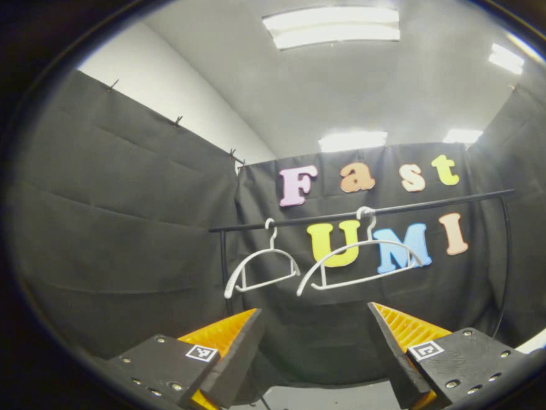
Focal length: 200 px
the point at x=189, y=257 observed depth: 40 in.
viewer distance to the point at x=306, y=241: 46 in.
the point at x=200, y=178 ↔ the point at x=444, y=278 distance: 66 in.
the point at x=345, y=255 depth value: 41 in.
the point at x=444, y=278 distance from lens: 28 in.
